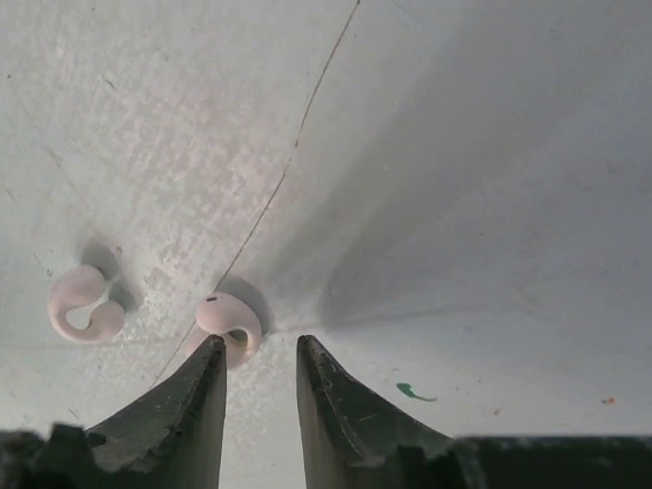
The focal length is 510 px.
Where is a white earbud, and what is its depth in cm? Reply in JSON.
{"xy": [227, 320], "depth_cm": 15.6}
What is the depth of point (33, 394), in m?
0.241
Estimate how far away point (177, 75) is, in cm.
12.3
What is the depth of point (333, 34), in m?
0.106
